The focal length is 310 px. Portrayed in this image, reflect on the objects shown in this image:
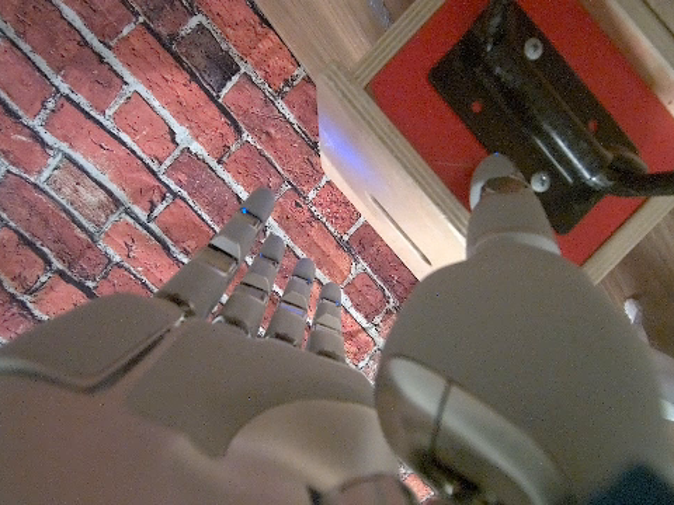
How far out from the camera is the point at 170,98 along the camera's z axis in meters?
0.47

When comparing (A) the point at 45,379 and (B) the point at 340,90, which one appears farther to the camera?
(B) the point at 340,90

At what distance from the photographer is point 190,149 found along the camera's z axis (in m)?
0.49

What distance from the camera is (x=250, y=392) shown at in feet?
0.20

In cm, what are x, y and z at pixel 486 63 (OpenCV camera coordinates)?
(5.9, -6.9, 12.9)

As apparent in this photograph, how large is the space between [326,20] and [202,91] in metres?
0.23

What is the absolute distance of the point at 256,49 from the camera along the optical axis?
471mm

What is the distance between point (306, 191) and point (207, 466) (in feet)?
1.66

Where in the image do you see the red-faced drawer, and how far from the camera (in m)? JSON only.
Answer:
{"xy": [530, 114], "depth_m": 0.123}

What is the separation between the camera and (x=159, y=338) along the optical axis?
65 mm

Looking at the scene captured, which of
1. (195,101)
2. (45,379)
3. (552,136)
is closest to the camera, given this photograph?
(45,379)

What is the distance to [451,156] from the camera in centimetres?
12.5

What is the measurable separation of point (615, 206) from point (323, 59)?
0.36m

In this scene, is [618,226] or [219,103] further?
[219,103]

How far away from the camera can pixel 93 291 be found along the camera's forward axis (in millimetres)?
492

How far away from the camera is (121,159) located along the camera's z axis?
1.564ft

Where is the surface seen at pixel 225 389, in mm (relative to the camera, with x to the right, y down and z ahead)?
(-22, 25, 59)

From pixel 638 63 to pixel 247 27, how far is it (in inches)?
18.88
